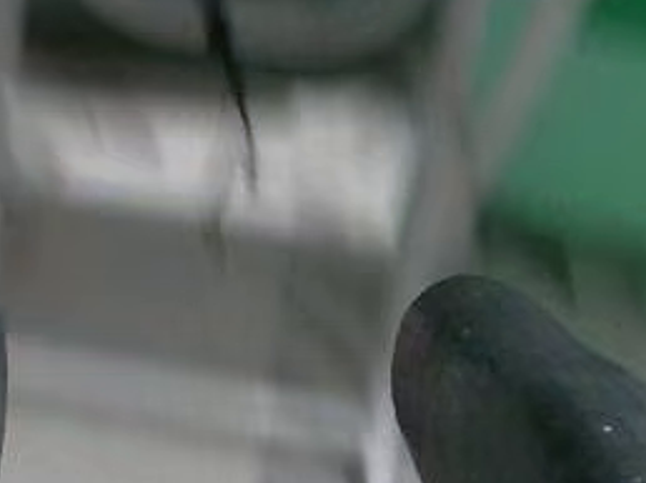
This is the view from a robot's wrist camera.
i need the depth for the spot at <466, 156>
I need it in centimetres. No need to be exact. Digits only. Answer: 78
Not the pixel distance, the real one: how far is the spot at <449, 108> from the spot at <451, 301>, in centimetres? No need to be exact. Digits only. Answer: 67
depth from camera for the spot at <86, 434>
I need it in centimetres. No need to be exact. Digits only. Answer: 91
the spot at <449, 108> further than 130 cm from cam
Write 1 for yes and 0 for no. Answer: 0
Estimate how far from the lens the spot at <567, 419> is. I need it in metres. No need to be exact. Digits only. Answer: 0.07
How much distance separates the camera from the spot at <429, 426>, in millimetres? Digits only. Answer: 99
